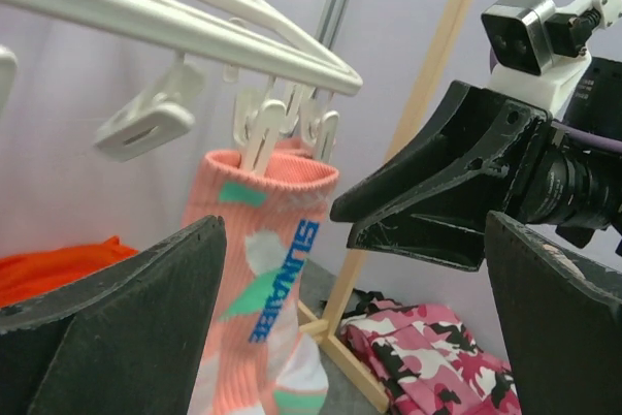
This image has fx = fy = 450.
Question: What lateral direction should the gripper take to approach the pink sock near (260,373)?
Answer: Left

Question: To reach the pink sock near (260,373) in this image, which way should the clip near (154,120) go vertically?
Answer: Down

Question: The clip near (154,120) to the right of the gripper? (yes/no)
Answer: No

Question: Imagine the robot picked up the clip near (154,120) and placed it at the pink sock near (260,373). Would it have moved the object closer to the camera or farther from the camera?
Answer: Farther

